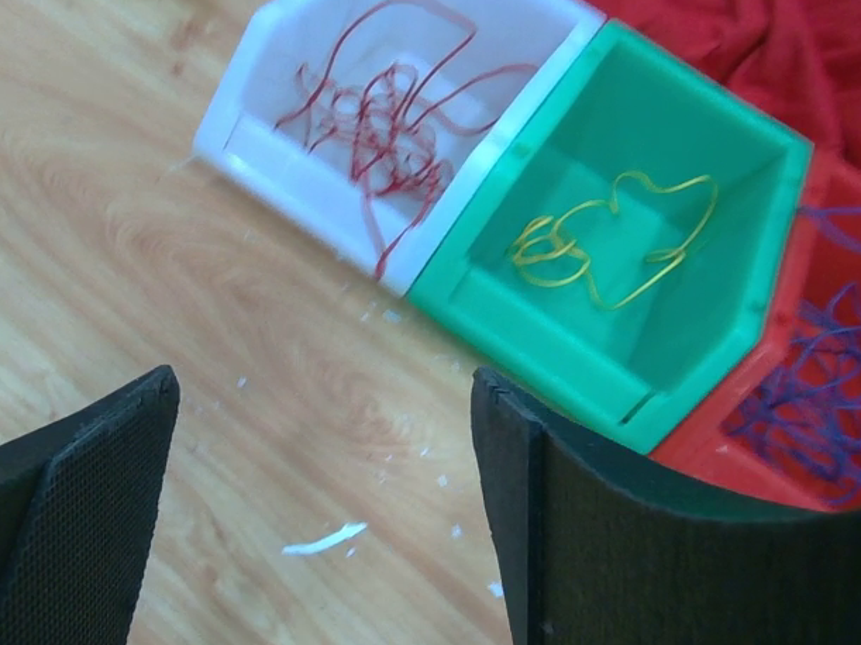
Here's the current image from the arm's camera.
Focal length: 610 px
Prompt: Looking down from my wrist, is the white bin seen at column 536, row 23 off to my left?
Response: No

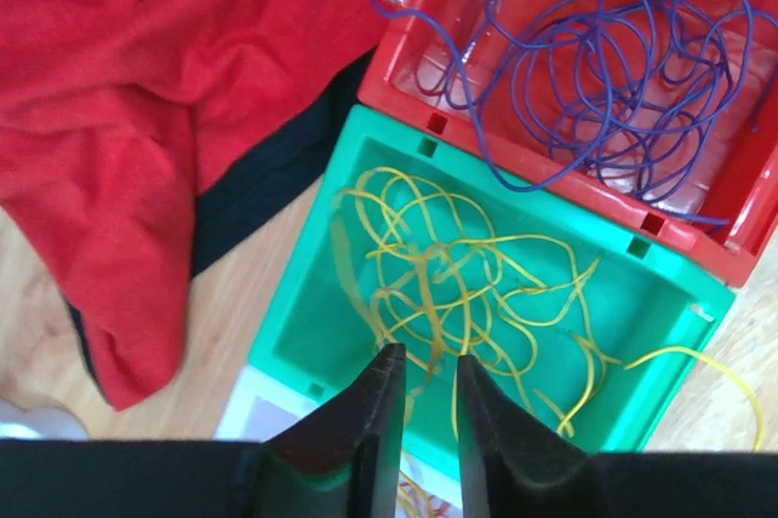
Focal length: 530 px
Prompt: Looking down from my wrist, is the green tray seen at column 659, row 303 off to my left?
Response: No

